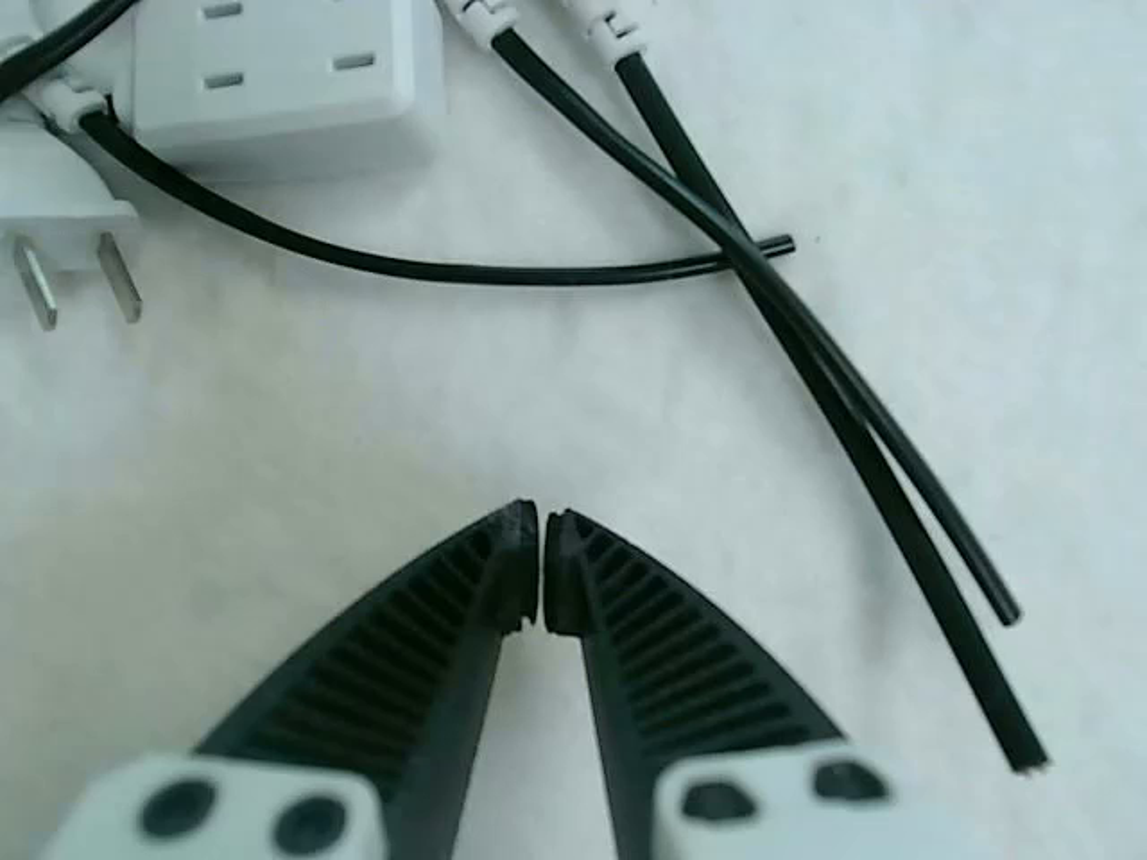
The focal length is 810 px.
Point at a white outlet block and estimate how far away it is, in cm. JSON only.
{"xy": [260, 90], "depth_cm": 12.4}
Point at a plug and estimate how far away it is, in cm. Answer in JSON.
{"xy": [61, 219], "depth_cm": 13.4}
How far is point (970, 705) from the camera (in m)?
0.132
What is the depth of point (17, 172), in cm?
13.2
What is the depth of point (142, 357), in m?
0.141
